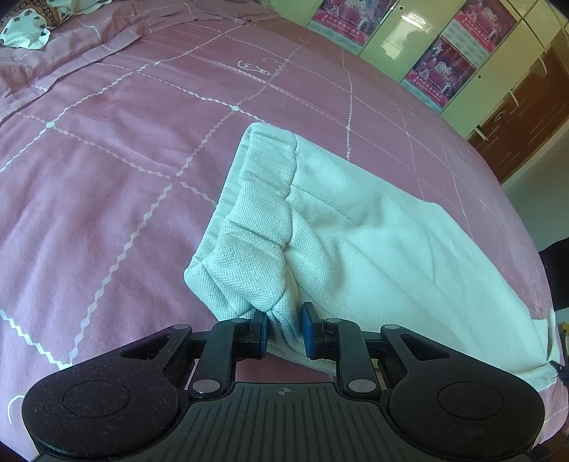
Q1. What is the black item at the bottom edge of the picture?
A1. A robotic or hand-held gripper.

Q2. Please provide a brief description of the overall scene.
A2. A crumpled piece of pale mint-green fabric lies on a surface covered with a dusty pink, stitched textile. Black gripper parts are visible along the bottom edge of the image. Pale and brown furniture-like surfaces, along with colourful printed panels, appear in the upper right.

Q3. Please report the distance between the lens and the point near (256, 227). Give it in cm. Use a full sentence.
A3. The scene depth at the point near (256, 227) is 14.3 centimetres.

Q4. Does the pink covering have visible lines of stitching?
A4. Yes, it does.

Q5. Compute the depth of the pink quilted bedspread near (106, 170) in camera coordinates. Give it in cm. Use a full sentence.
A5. Measured from the camera, the pink quilted bedspread near (106, 170) is 16.2 centimetres away.

